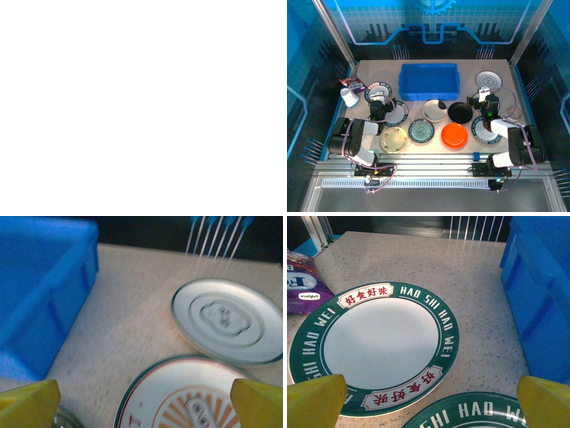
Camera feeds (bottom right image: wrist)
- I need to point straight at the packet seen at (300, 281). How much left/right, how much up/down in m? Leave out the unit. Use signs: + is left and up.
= [0.175, 0.017]
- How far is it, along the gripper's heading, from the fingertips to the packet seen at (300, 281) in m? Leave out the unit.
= 0.155
